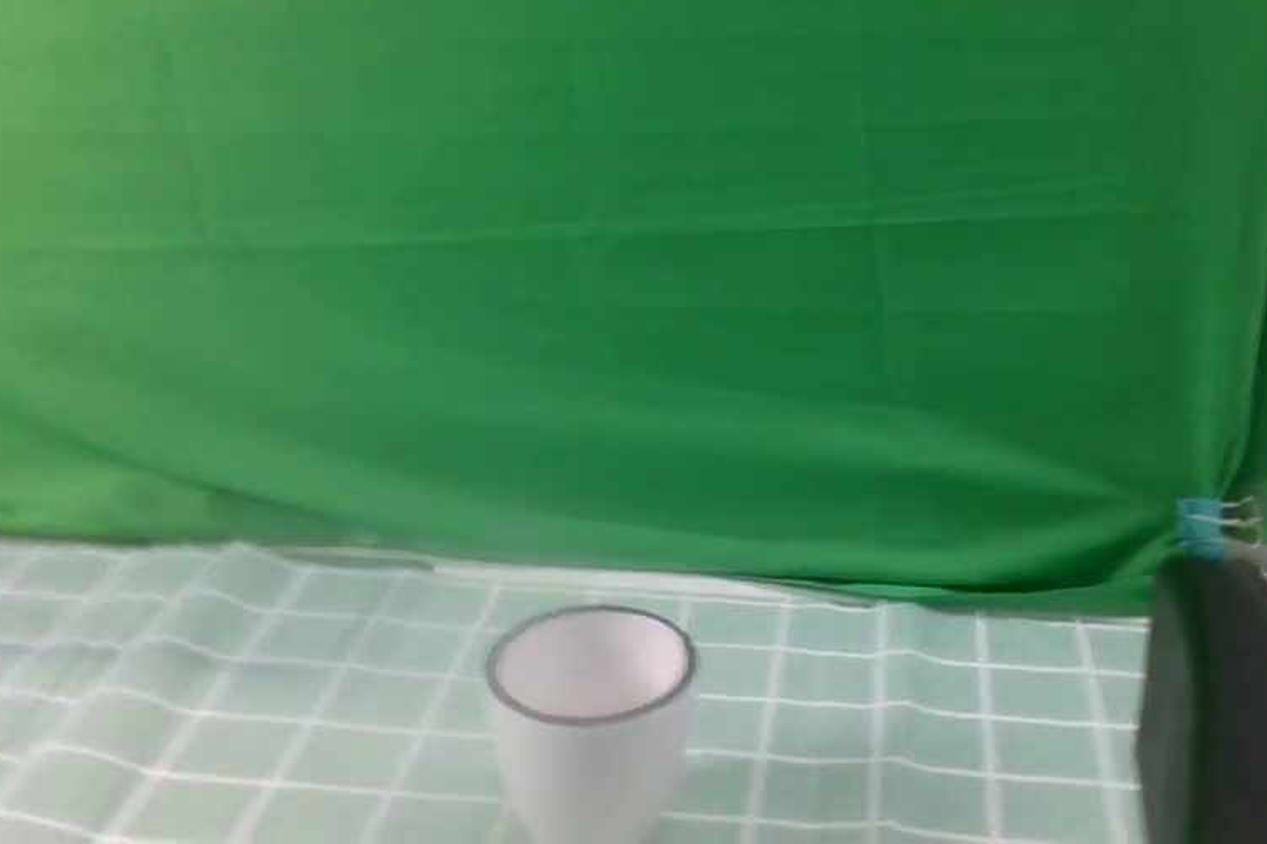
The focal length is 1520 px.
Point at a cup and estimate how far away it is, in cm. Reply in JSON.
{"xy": [589, 670], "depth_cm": 57.0}
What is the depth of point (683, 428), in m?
0.759
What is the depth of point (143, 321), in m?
0.766
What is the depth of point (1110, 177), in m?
0.701
